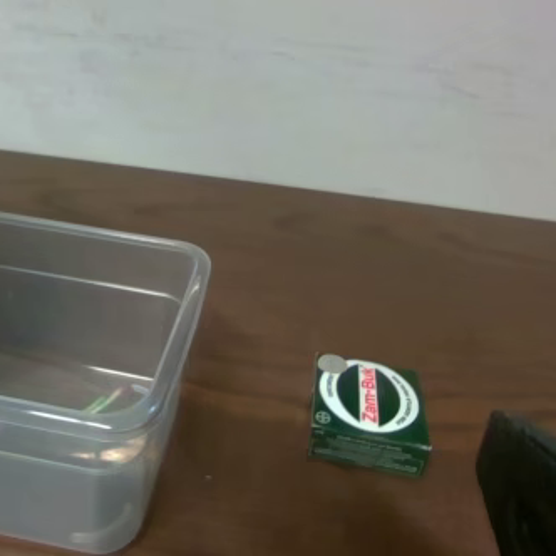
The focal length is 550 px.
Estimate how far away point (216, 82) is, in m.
0.563
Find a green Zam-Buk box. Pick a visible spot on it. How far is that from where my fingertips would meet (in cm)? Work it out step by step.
Where the fingertips would meet: pixel (208, 451), depth: about 9.5 cm
Green Zam-Buk box: pixel (369, 419), depth: about 29.2 cm
Ahead = object depth - fingertip depth = 29.2 - 9.5 = 19.7 cm
Right of the fingertips: about 8.6 cm
Down from the fingertips: about 5.5 cm
Total distance = sqrt(ahead^2 + right^2 + down^2) = sqrt(19.7^2 + 8.6^2 + 5.5^2) = 22.2 cm
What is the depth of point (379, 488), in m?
0.287
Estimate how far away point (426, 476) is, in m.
0.296
